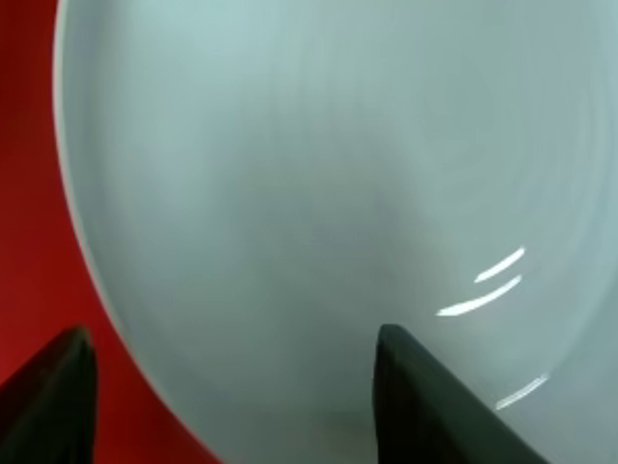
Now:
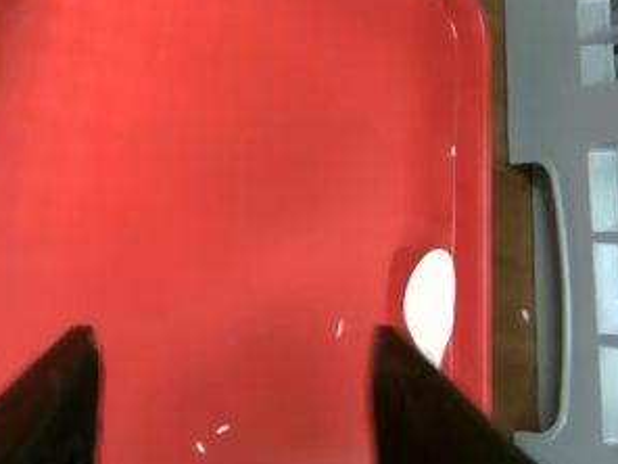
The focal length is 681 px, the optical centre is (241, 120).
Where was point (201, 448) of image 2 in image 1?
out of view
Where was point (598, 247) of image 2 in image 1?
out of view
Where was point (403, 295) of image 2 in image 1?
out of view
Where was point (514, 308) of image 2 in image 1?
out of view
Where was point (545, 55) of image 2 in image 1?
out of view
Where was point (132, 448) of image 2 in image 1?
out of view
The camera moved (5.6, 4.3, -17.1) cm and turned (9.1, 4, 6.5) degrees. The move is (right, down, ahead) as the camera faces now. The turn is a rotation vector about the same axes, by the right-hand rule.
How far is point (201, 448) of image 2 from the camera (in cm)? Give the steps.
Same point in image 1: out of view, so can't triangulate
Depth ≈ 29.2 cm
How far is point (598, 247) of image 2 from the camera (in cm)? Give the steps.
Same point in image 1: out of view, so can't triangulate
Depth ≈ 35.7 cm
